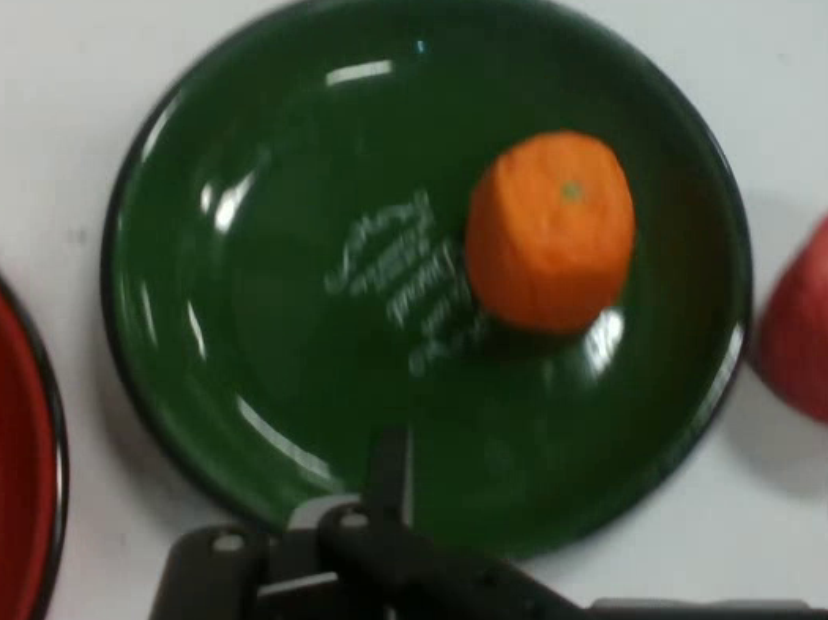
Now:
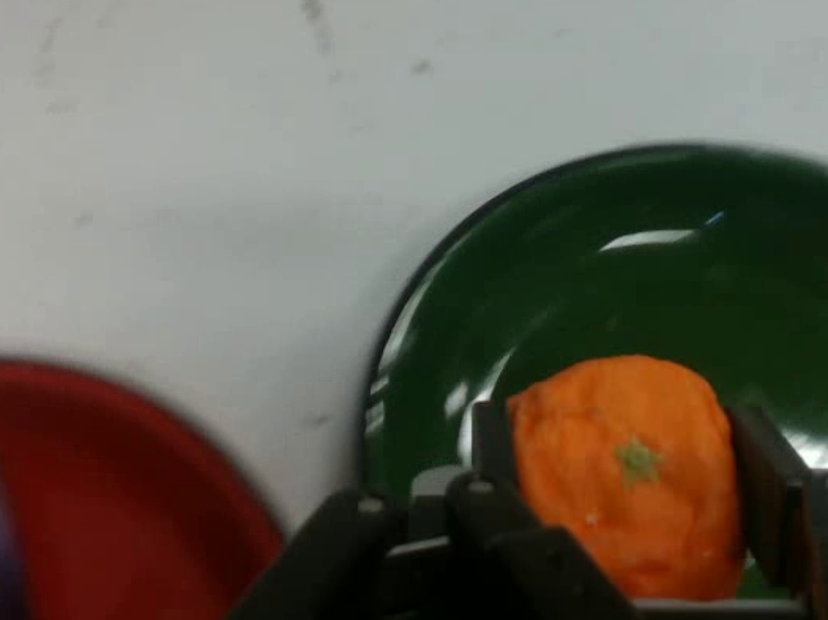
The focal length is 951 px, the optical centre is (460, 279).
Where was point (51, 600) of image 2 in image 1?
out of view
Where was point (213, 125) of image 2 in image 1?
out of view
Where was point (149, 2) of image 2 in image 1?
out of view
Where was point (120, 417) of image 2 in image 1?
out of view
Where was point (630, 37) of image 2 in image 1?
out of view
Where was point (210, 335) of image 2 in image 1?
out of view
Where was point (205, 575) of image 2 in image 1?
out of view
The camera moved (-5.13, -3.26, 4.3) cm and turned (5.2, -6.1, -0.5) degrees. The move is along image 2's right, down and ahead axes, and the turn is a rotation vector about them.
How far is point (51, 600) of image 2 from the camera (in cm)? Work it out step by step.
Match in image 1: out of view, so can't triangulate
Depth by eye ~ 29.4 cm
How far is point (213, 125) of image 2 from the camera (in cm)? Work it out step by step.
Match in image 1: out of view, so can't triangulate
Depth by eye ~ 38.7 cm
